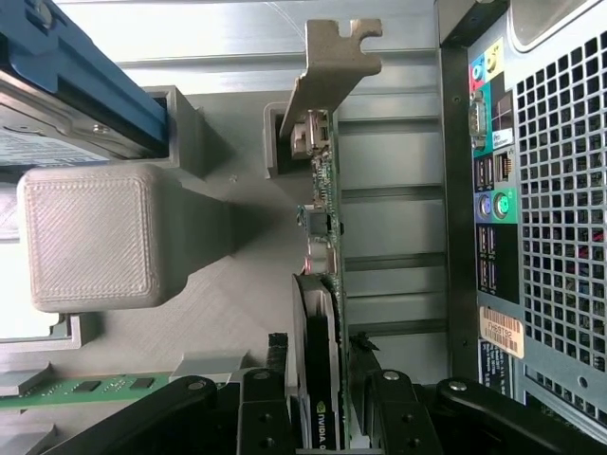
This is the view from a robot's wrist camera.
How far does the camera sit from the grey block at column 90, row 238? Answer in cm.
7.0 cm
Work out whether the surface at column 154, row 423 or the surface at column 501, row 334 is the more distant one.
the surface at column 501, row 334
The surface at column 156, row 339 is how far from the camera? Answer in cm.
21.0 cm
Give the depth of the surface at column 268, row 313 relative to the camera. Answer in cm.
21.4 cm
